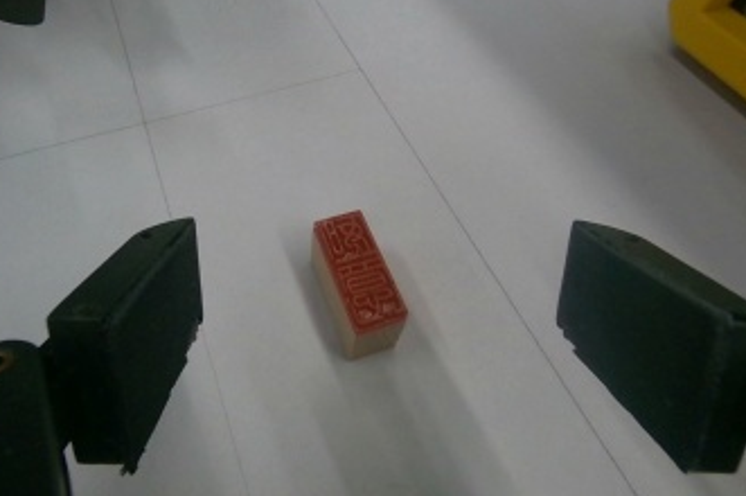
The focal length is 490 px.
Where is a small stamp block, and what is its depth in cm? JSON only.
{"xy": [361, 285], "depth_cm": 13.1}
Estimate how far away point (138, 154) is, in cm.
18.3
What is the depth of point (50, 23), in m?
0.221
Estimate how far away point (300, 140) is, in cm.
18.9
